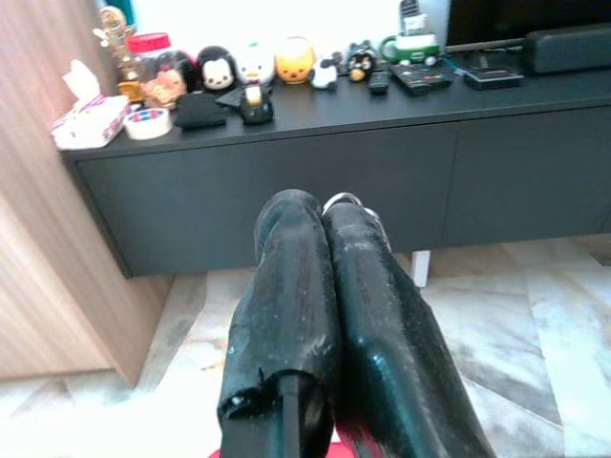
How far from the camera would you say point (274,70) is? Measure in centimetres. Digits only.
102
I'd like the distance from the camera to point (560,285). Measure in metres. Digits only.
1.06
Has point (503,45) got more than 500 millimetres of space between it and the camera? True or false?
true
